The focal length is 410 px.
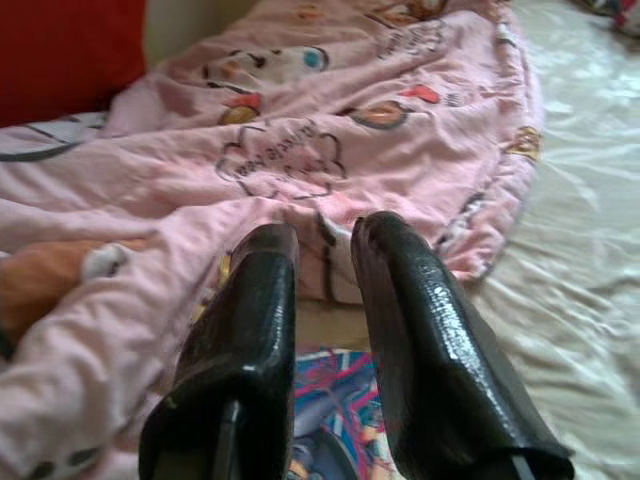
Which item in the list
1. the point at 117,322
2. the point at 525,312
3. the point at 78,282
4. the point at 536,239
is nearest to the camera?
the point at 117,322

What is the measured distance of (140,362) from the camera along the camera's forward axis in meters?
0.272

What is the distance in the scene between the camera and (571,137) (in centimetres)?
59.4

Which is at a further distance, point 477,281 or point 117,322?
point 477,281

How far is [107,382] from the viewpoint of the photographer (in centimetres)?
25.5

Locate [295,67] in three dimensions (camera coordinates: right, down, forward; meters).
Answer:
(-0.034, -0.284, 0.674)

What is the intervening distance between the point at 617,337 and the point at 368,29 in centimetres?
68.0

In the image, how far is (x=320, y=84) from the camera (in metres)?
0.631

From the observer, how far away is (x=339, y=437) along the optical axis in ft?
1.009

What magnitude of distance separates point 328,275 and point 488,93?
0.454 meters

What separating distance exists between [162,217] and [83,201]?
75mm

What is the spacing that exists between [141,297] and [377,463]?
0.213 m

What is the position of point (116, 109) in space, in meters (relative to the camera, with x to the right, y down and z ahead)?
(-0.282, -0.177, 0.562)

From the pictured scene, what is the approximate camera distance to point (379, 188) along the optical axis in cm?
47.5

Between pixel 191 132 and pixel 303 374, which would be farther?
pixel 191 132

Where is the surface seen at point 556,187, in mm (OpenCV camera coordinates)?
(317, -62, 517)

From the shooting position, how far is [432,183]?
489 mm

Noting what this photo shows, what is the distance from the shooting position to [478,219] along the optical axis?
1.440 ft

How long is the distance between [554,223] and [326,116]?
12.06 inches

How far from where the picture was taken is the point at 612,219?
0.478 metres

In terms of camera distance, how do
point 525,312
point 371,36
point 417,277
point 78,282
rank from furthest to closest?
point 371,36 → point 525,312 → point 78,282 → point 417,277

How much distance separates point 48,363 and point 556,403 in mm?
383

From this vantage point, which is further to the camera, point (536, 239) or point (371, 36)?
point (371, 36)
